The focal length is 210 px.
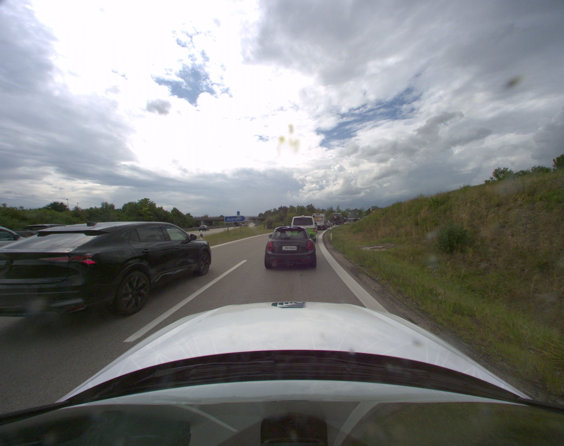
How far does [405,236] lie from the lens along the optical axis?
1213cm

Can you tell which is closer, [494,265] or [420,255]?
[494,265]

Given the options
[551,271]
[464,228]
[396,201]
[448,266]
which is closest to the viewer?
[551,271]

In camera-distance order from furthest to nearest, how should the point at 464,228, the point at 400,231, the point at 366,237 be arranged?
the point at 366,237
the point at 400,231
the point at 464,228

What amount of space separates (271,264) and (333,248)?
6.46m

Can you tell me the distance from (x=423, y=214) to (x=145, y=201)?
3434 inches

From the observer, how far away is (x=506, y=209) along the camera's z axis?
8277 millimetres

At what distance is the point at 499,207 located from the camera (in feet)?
28.3

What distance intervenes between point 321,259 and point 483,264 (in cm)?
510

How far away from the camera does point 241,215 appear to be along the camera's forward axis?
108 feet

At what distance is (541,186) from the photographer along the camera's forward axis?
7.83m

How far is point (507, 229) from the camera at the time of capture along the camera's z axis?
7.30m

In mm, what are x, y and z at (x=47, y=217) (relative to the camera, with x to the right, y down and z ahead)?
(-45049, -735, 39925)

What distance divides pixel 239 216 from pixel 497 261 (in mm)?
29876

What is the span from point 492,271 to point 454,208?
6.50 metres

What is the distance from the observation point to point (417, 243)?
10570mm

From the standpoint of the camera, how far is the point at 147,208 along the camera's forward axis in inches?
2862

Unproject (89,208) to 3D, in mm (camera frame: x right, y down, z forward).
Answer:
(-51238, -3364, 55075)

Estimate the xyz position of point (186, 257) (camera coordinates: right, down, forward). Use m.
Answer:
(-2.56, 0.92, 5.42)

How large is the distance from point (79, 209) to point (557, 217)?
243ft

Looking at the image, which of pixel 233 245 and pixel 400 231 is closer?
pixel 400 231

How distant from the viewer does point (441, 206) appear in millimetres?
12488

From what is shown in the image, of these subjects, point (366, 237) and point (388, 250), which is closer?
point (388, 250)
